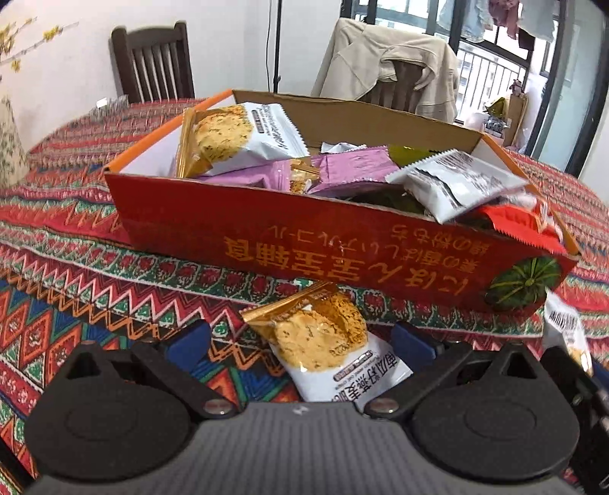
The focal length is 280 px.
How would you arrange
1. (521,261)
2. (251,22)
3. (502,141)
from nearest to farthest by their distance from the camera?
(521,261) → (251,22) → (502,141)

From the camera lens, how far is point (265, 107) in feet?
0.580

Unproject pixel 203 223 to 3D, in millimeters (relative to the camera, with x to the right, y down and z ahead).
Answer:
(-58, -18, 159)

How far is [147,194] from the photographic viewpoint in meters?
0.150

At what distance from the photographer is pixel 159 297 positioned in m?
0.167

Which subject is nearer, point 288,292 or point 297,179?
point 288,292

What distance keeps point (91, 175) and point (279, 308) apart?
315 mm

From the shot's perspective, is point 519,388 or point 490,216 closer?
point 519,388

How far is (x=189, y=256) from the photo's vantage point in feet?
0.607

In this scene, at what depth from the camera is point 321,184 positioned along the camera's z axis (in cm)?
20.0

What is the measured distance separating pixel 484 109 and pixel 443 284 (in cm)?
392.4

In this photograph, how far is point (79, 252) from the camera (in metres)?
0.186

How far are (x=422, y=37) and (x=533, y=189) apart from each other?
95.4 cm

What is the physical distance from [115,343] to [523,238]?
0.770 feet

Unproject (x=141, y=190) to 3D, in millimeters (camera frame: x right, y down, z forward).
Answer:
(-97, -38, 149)

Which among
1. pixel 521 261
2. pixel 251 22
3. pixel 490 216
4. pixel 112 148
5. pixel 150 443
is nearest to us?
pixel 150 443

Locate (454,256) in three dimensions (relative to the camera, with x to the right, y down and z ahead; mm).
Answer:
(83, 2, 140)

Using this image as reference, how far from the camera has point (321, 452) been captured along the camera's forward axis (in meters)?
0.045

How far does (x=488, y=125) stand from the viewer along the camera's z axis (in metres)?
2.733

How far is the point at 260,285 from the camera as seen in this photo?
181 millimetres

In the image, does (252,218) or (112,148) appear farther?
(112,148)

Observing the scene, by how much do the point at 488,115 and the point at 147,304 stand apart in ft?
12.845

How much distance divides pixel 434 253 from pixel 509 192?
61mm
